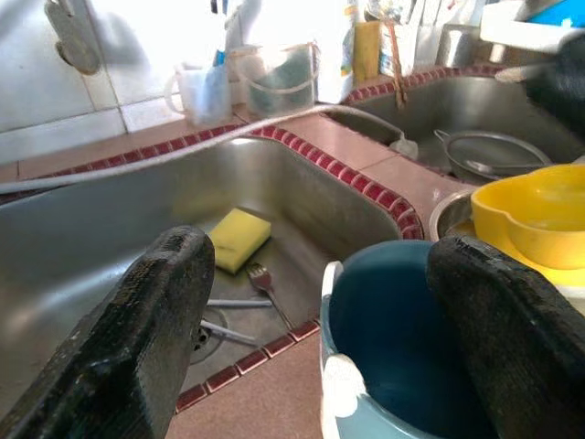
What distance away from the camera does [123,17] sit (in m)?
0.445

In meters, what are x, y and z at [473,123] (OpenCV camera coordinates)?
(0.360, -0.190, 0.740)

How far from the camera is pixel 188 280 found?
80mm

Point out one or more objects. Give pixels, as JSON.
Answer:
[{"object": "yellow bowl", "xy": [535, 213]}]

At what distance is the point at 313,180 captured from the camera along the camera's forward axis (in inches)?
17.71

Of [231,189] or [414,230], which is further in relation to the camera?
[231,189]

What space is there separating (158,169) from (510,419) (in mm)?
458

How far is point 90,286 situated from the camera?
46.8 centimetres

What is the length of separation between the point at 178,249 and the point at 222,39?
43.6 centimetres

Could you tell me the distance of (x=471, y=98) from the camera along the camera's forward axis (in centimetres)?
72.1

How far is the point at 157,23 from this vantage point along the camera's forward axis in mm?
468

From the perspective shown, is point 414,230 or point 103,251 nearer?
point 414,230

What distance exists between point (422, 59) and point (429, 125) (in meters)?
0.126

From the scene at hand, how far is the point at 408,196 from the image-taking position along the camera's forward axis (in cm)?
36.3

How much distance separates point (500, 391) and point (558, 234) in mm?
139

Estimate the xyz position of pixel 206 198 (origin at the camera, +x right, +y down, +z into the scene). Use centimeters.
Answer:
(-12.7, -2.7, 52.4)

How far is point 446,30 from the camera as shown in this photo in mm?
700
